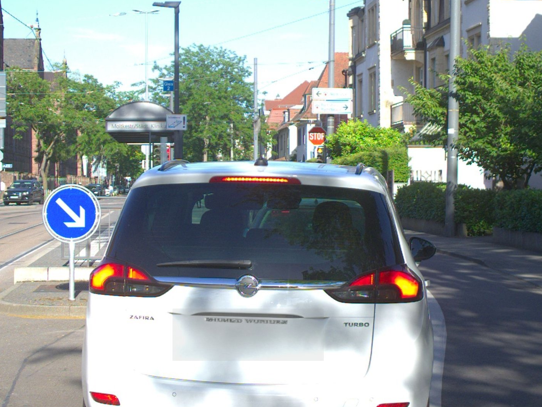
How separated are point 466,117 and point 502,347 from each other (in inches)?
883

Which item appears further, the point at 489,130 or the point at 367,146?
the point at 367,146

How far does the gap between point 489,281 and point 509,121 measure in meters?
13.7

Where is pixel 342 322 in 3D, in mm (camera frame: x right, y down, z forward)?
(334, 554, 6209)

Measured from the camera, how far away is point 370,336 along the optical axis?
6.23 m

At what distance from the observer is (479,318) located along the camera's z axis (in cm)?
1540

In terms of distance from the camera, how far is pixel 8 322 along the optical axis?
14.4 meters

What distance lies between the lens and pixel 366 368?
6269mm

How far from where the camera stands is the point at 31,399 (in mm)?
9095

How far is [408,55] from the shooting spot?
6620 cm

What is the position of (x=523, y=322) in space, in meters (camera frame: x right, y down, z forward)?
(2.85, 1.34, 14.94)

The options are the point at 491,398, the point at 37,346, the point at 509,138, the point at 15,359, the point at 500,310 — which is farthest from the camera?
the point at 509,138

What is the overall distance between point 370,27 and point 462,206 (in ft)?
136

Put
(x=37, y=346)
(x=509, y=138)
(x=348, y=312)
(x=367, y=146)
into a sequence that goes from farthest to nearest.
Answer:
(x=367, y=146) > (x=509, y=138) > (x=37, y=346) > (x=348, y=312)

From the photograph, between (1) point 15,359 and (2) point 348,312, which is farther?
(1) point 15,359

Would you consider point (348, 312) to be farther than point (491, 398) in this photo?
No

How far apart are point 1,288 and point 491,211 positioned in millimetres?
18590

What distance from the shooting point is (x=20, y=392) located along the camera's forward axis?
945cm

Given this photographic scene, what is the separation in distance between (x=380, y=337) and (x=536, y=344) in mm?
7209

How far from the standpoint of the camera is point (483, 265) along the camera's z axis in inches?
994

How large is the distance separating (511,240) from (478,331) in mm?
17021

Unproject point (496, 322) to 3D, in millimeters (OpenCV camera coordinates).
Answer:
(2549, 1330, 14950)

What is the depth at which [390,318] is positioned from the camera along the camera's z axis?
627cm
